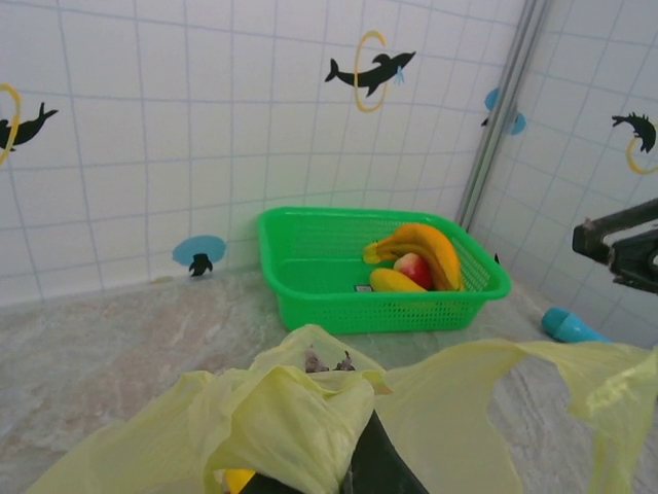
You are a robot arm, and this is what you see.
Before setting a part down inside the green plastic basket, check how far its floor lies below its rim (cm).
9.2
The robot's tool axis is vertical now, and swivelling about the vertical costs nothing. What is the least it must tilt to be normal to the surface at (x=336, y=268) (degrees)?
1
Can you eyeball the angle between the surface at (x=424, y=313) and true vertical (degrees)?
17
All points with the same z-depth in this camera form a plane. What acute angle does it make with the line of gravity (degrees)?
29
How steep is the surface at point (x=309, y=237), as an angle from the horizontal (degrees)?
79
